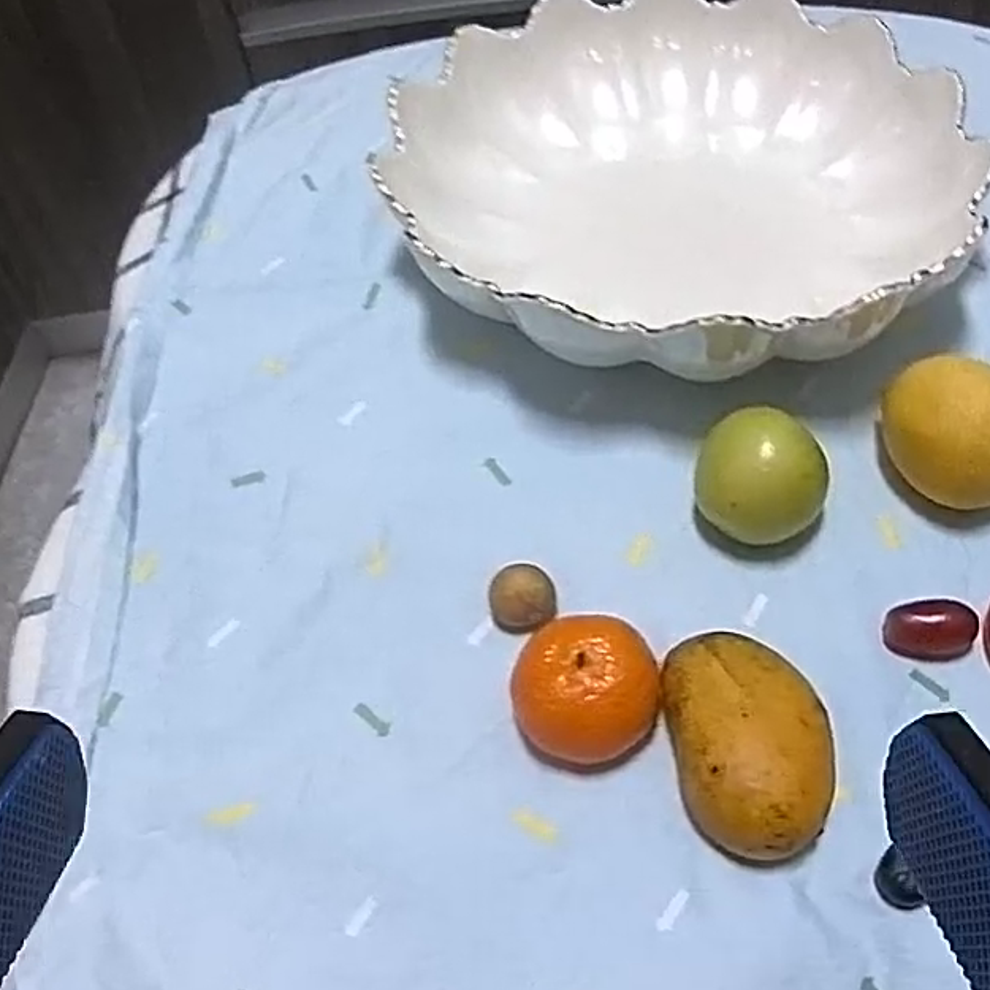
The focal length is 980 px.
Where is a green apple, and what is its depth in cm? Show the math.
Position in the image: (764, 471)
Edge pixels: (761, 406), (761, 545)
Apparent span = 545 - 406 = 139 px
Physical span: about 4.8 cm
Distance = focal length * physical span / apparent span = 980 * 4.8 / 139 = 33.8 cm
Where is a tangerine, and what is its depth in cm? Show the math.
Position in the image: (588, 685)
Edge pixels: (585, 615), (585, 767)
Apparent span = 767 - 615 = 152 px
Physical span: about 4.8 cm
Distance = focal length * physical span / apparent span = 980 * 4.8 / 152 = 30.9 cm
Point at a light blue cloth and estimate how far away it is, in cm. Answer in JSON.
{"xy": [368, 963], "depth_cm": 26.7}
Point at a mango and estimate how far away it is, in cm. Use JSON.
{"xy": [746, 721], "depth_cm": 27.1}
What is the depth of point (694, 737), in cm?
27.6
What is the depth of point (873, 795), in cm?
28.1
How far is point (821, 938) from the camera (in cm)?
25.5
